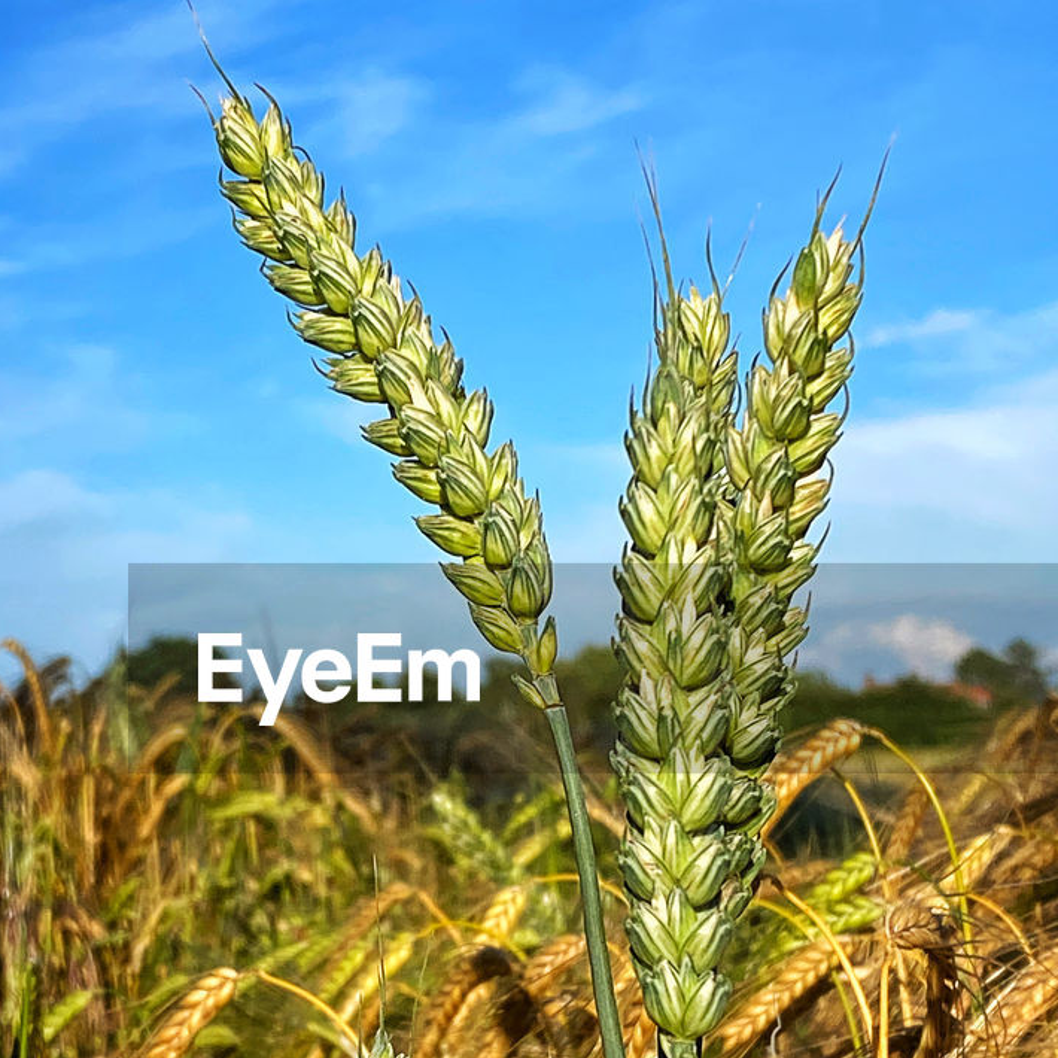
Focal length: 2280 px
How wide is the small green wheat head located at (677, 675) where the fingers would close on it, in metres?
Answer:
0.012 m or so.
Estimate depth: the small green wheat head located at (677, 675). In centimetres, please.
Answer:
Looks like 28.3 cm.
